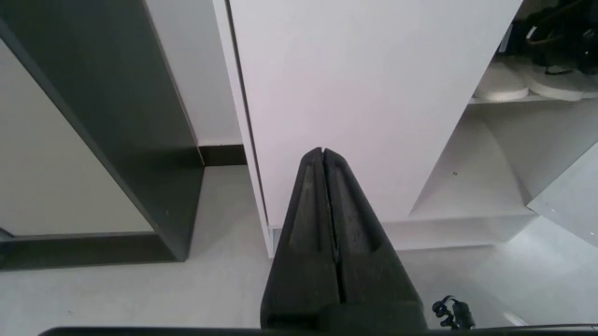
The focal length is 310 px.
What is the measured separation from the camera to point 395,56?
28.5cm

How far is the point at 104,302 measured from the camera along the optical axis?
22.42 inches

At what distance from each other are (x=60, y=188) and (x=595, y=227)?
0.768 metres

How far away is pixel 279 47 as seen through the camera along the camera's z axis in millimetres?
274

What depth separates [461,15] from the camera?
10.21 inches

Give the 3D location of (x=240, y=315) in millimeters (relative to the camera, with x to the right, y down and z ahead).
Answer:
(-104, 264, 557)

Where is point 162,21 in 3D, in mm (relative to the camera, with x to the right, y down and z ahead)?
(-229, -253, 514)

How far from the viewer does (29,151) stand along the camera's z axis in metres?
0.357

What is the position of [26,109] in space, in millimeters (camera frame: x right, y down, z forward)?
(-278, -63, 312)

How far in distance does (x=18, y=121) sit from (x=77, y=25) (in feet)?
0.396

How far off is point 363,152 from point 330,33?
0.548ft

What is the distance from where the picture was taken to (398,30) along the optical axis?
266mm

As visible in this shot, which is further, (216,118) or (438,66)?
(216,118)

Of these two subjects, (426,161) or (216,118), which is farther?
(216,118)

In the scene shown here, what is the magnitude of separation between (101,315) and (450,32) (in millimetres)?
693

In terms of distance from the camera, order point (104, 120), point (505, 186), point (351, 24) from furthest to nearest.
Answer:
1. point (505, 186)
2. point (104, 120)
3. point (351, 24)

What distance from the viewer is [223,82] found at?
611 mm

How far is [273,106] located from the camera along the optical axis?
325 mm

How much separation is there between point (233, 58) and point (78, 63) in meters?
0.187

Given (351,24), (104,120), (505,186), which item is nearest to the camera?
(351,24)

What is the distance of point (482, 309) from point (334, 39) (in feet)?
1.867

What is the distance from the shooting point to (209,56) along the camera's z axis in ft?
1.856

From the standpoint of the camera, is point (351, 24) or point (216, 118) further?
point (216, 118)
